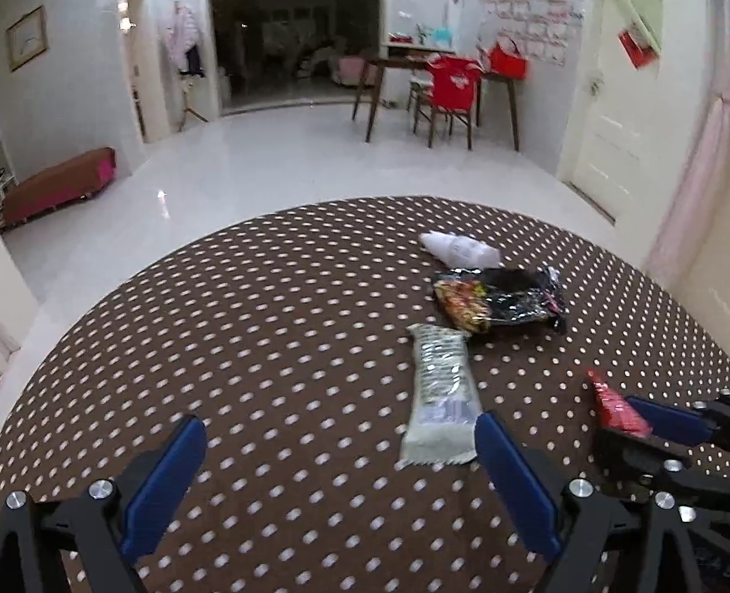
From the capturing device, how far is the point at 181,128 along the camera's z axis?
3412 millimetres

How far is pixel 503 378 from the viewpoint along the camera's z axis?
0.17 meters

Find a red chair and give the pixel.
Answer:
[448, 93]

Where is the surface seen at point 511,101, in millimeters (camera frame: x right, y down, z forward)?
(1392, -1842, 2641)

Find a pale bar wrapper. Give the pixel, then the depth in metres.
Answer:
[440, 395], 0.158 metres

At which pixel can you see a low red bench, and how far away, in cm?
[58,188], 189.1 cm

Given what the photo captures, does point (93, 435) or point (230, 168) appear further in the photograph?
point (230, 168)

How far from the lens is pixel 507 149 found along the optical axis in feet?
9.55

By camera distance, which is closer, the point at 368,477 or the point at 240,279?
the point at 368,477

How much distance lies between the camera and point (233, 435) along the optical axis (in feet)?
0.47

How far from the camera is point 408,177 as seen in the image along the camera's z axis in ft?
7.12

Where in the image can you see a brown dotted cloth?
[225,339]

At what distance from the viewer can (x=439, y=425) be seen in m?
0.14

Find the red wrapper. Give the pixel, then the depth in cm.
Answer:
(613, 403), 14.5 cm

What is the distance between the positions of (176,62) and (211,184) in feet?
7.77

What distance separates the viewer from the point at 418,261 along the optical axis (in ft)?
0.81

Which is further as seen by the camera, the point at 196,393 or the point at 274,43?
the point at 274,43

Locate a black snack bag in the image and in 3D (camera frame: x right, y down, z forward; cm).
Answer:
[498, 297], at (8.3, 0.0, 20.2)

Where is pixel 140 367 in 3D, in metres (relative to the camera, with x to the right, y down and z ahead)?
(-0.135, 0.041, 0.172)

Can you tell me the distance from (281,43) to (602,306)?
5.41 metres

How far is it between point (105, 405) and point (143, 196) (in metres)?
2.48

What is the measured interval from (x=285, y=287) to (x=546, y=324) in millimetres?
174

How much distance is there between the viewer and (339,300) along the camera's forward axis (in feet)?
0.71
